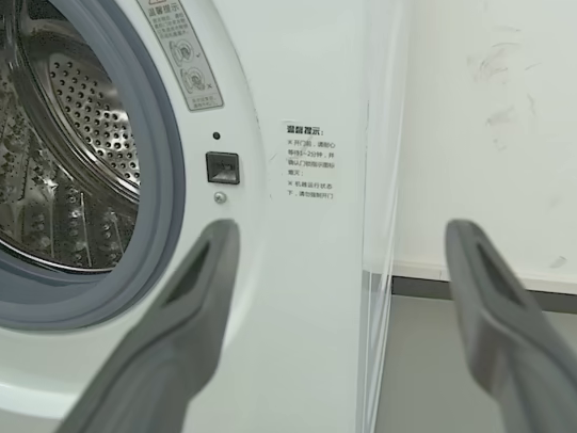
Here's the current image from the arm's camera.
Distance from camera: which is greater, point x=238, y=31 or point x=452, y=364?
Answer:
Point x=452, y=364 is further away.
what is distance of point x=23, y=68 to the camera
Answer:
Looks like 32.2 in.
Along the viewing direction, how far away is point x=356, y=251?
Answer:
Looks like 13.6 in.
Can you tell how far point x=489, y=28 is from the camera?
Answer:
I'd estimate 32.5 in.
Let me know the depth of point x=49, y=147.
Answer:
Depth: 32.7 in.
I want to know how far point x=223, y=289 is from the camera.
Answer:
That's 3.8 in.
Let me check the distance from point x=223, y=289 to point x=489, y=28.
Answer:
That's roughly 34.0 in.
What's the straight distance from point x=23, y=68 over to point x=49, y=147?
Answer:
Estimated: 4.8 in.
